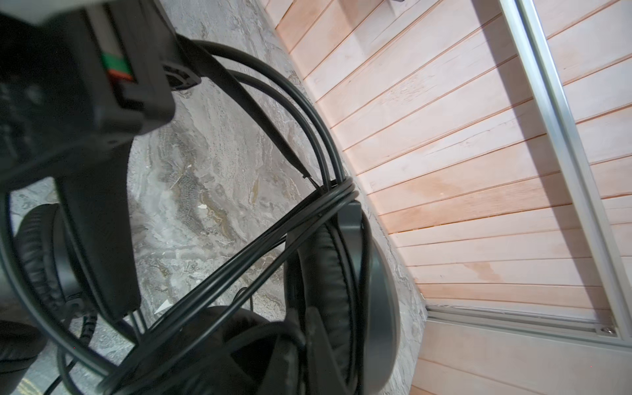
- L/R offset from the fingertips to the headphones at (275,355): 0.7 cm left
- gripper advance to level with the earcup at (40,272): 6.2 cm
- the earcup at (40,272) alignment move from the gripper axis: 19.1 cm left and 3.6 cm down
